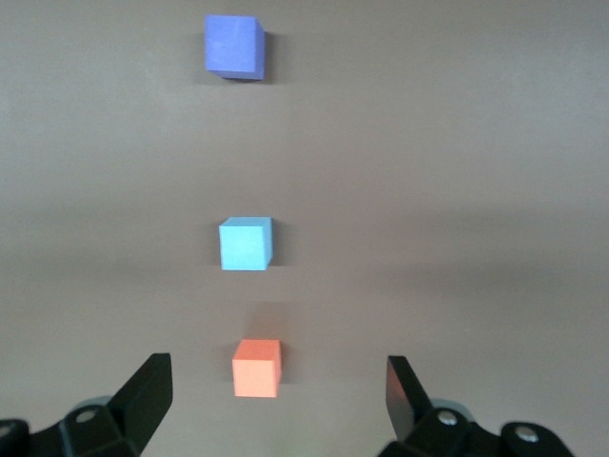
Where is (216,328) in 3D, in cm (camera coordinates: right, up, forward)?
(-14.4, -15.8, 58.8)

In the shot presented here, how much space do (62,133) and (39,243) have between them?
0.582ft

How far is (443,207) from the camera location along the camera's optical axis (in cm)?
51.7

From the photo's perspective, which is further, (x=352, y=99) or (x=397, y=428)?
(x=352, y=99)

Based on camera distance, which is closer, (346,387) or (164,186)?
(164,186)

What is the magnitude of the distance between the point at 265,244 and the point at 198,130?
0.606 ft

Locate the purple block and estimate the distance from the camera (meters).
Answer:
(234, 45), 0.426 meters

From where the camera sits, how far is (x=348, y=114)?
49.5 cm

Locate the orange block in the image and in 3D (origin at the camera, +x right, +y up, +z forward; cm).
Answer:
[257,367], at (-7.2, -20.0, 53.6)

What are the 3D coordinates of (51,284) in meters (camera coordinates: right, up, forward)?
(-0.409, -0.087, 0.585)

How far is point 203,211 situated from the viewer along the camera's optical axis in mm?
541

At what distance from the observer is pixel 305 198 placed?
0.527 m

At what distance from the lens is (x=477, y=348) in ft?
1.862

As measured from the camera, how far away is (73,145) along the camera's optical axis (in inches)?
20.76

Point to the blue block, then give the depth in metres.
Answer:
(245,244), 0.483 metres

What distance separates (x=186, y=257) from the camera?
0.560m

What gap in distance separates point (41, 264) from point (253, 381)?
0.383 metres

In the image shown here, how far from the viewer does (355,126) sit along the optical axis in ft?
1.634

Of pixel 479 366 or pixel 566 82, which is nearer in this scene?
pixel 566 82

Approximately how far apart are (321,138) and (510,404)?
1.698 feet
